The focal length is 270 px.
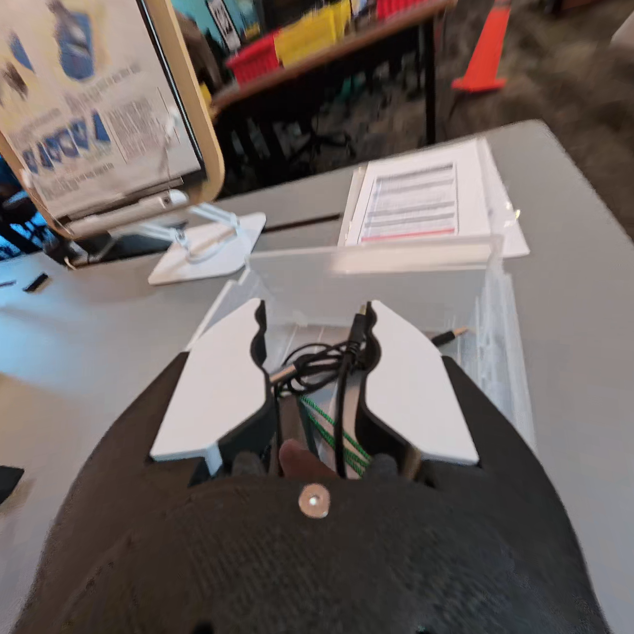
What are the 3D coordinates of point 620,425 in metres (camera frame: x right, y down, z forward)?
(0.199, 0.071, 0.174)

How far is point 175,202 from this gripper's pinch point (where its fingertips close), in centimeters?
28.6

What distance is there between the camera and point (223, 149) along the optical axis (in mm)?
1898

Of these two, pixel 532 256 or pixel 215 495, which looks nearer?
pixel 215 495

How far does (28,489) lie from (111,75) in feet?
1.538

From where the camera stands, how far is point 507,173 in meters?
0.361

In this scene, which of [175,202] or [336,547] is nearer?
[336,547]

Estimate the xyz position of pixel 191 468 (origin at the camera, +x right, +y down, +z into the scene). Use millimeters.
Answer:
(-28, 33, 59)

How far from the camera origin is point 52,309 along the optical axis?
592 mm

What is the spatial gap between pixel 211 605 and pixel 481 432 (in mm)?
66

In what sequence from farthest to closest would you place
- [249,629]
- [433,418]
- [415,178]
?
[415,178] > [433,418] > [249,629]

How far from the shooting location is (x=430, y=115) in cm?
155.0

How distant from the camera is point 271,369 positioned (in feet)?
0.946

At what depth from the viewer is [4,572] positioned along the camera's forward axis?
0.255 metres

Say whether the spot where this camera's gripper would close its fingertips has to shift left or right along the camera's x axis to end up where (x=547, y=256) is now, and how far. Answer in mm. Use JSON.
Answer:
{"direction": "right", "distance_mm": 231}

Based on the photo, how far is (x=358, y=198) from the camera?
448 millimetres

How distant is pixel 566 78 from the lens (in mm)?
1862

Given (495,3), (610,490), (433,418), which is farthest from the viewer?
(495,3)

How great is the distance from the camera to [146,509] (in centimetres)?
5.2

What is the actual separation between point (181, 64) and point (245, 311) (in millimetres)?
312

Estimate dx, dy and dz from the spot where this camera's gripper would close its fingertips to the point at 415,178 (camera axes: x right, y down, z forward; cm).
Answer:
(15.8, -21.5, 28.2)

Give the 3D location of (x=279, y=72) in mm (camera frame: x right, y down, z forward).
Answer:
(-182, -1187, 1293)

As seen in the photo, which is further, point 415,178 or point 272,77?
point 272,77

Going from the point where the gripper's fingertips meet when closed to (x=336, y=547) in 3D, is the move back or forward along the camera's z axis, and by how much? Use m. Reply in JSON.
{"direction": "back", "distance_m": 0.101}

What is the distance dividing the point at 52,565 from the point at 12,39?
0.525 m

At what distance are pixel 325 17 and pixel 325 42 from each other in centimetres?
7.8

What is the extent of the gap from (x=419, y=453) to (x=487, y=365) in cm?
12.9
